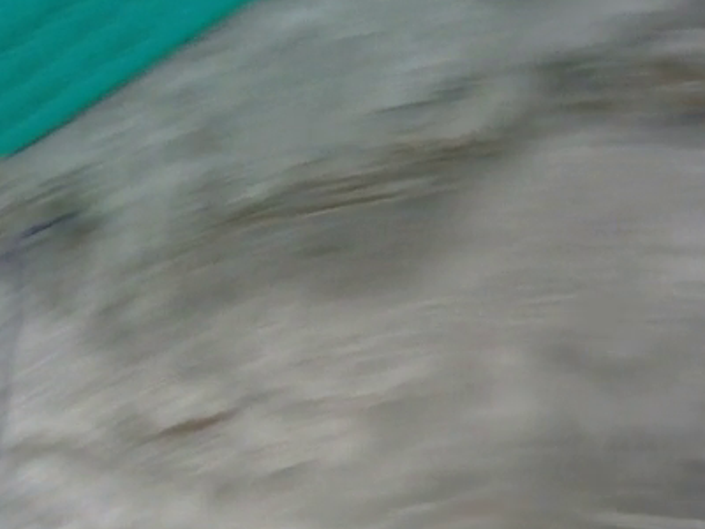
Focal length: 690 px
Q1. I'm trying to figure out if pixel (x=291, y=371) or pixel (x=614, y=485) is closer to the camera. Which?
A1. Pixel (x=614, y=485).

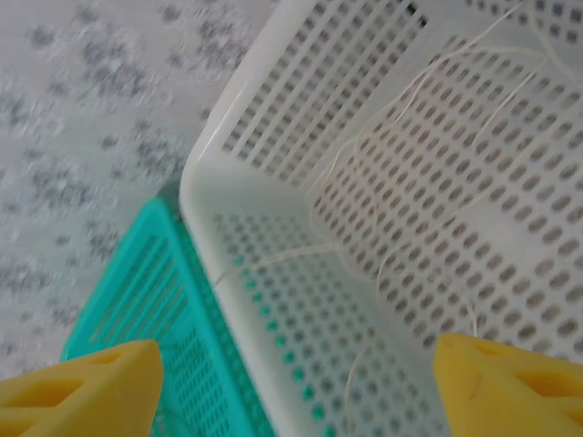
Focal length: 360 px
Q2. I'm trying to figure out if pixel (x=147, y=297) or pixel (x=149, y=35) is closer to the camera. Which?
A2. Pixel (x=149, y=35).

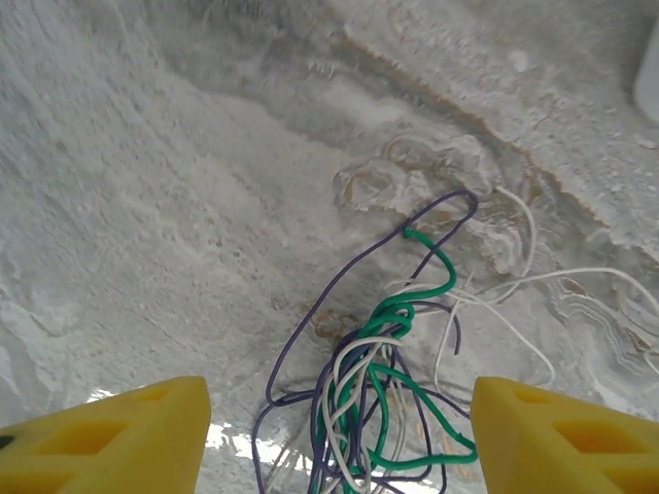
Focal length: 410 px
Q3. I'm trying to figure out if pixel (x=322, y=53) or pixel (x=582, y=429) is closer to the camera. Which?
A3. Pixel (x=582, y=429).

